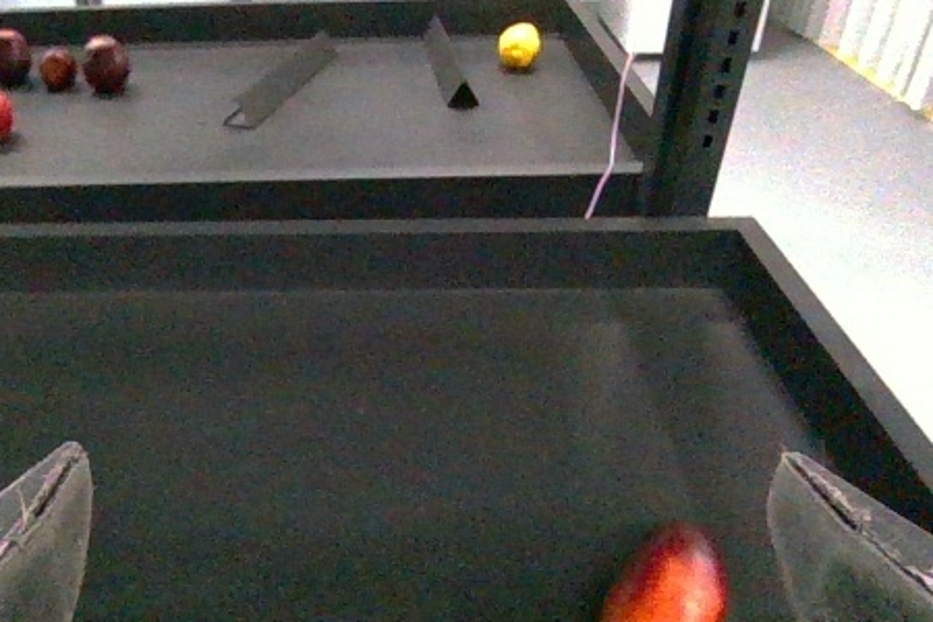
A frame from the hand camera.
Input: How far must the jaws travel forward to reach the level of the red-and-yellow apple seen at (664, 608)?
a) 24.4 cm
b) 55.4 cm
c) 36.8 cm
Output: a)
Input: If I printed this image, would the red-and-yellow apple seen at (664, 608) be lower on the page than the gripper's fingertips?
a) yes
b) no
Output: a)
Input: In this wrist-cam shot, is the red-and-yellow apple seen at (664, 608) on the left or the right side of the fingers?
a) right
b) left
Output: a)
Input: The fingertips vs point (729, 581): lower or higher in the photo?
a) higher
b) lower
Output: a)
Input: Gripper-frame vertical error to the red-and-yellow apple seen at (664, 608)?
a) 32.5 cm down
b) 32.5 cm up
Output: a)
